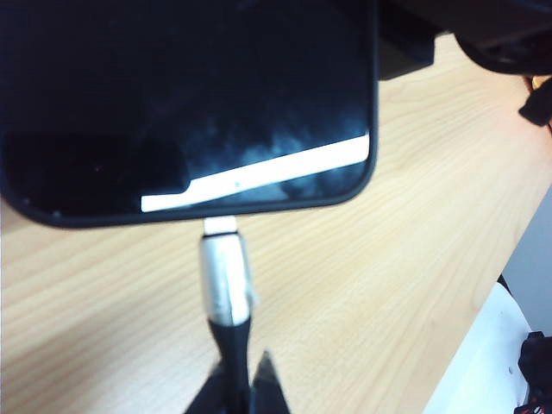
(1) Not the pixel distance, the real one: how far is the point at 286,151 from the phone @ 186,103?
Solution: approx. 2 cm
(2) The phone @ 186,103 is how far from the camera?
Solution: approx. 6 cm
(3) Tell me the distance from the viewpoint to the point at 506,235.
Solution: approx. 41 cm
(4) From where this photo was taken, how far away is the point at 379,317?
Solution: approx. 24 cm
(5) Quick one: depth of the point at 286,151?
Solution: approx. 7 cm
